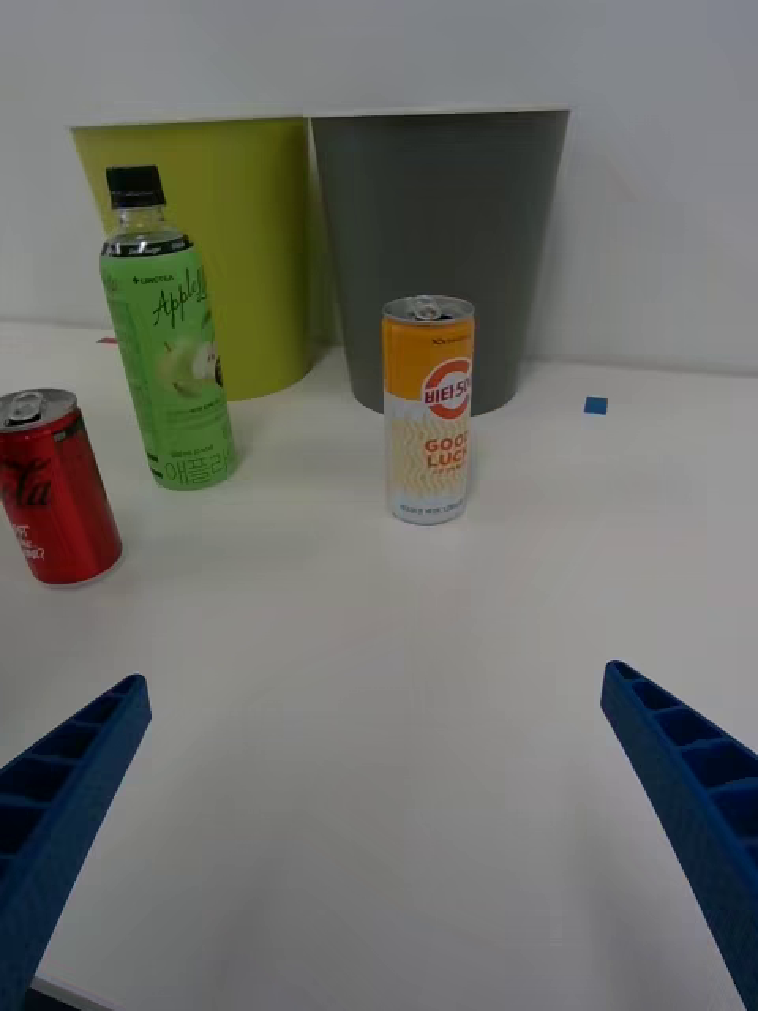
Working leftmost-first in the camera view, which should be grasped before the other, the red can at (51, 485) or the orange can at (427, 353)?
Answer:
the red can
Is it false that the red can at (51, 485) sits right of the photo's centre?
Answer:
yes
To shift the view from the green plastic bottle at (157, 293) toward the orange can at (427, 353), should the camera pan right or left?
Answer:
right
